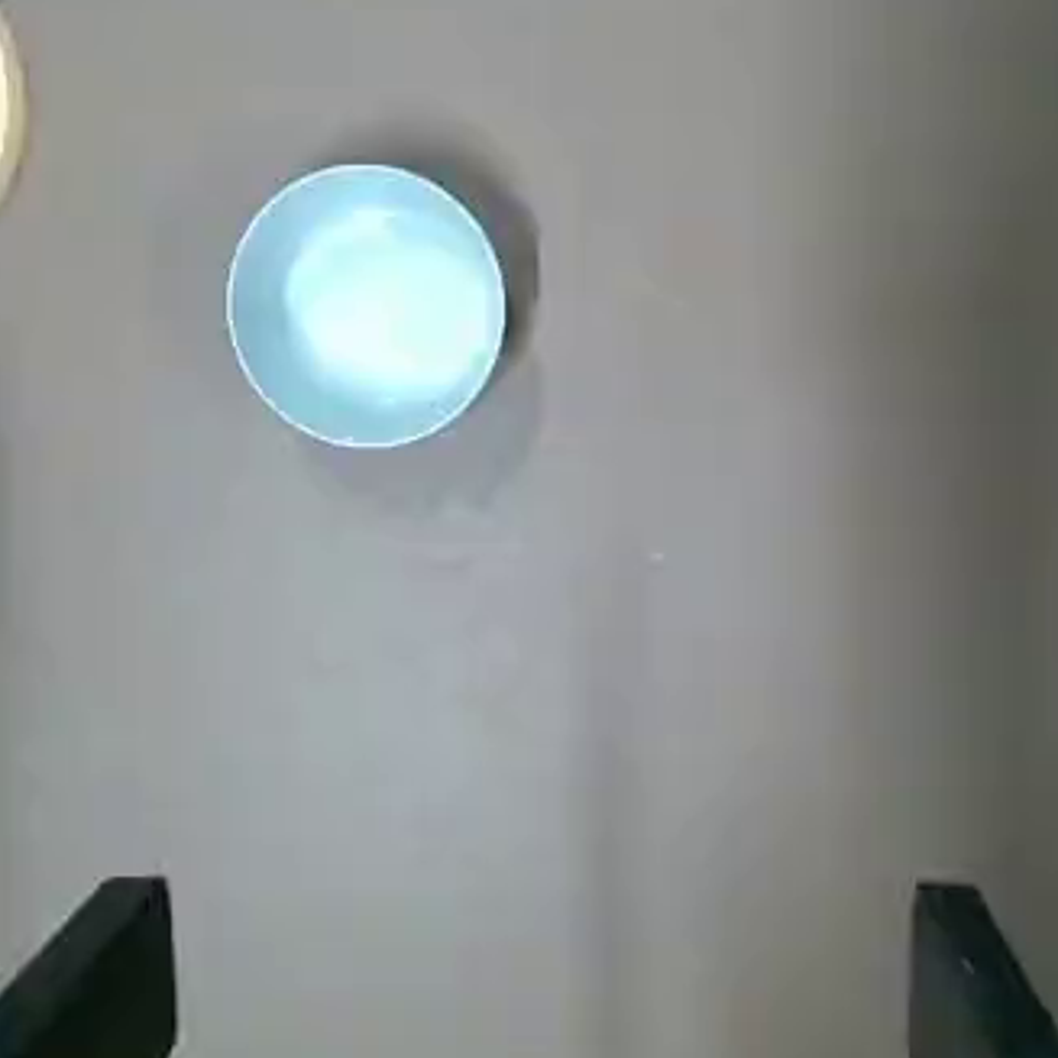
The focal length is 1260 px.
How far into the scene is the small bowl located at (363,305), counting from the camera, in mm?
The depth is 572 mm.

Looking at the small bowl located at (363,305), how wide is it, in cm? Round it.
About 12 cm, judging by the image.

